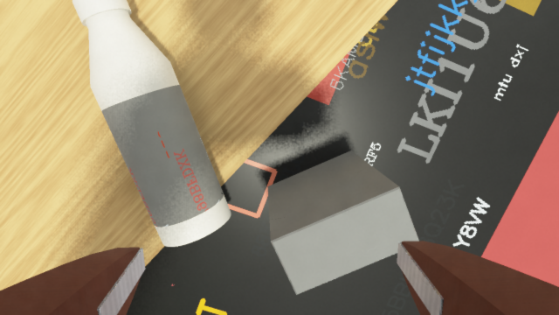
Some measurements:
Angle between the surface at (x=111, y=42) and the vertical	67°
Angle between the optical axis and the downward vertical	12°
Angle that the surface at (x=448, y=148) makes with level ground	0°
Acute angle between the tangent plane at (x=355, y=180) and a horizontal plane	90°
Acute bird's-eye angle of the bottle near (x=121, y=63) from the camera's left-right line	71°
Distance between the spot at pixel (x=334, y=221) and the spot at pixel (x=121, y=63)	15.0 centimetres
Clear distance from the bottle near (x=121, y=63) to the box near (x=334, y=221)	3.0 centimetres
